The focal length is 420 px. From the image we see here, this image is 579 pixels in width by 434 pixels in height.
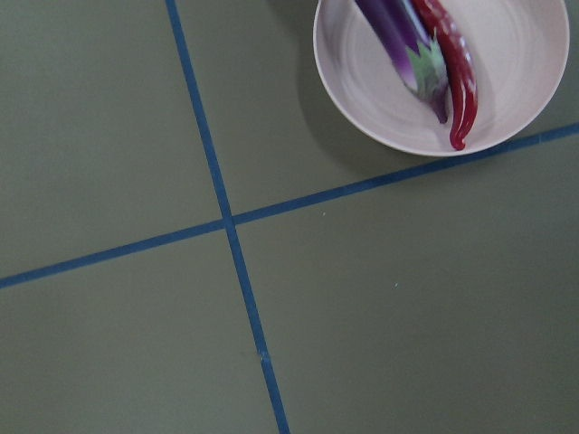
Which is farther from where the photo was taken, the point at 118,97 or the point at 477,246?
the point at 118,97

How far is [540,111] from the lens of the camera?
36.5cm

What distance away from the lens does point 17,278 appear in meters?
0.42

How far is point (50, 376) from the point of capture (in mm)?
418

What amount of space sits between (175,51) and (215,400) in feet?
1.15

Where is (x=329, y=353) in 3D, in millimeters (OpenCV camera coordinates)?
(38, 127, 401)

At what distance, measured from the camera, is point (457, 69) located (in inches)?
14.82

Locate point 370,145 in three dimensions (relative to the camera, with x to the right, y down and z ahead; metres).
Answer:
(0.078, -0.072, 0.407)

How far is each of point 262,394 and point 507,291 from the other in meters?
0.25

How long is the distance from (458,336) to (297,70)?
299mm

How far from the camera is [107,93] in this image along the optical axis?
16.84 inches

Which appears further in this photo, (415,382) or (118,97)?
(118,97)

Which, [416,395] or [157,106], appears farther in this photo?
[157,106]

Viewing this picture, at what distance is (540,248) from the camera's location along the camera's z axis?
1.285 feet

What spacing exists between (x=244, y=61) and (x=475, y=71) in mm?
223

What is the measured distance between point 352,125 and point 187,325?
0.831 feet

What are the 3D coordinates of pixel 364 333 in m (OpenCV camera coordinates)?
(0.070, 0.108, 0.399)

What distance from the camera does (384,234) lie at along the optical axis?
1.319 ft

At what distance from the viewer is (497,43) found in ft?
1.31

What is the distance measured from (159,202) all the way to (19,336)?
196 mm

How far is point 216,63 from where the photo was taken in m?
0.42
